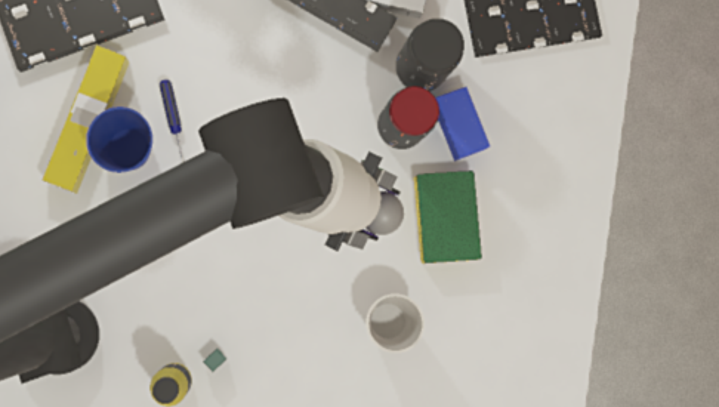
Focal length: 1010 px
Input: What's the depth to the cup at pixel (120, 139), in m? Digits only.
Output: 1.29
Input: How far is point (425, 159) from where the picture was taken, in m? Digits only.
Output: 1.33
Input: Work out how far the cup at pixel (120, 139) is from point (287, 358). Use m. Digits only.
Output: 0.35
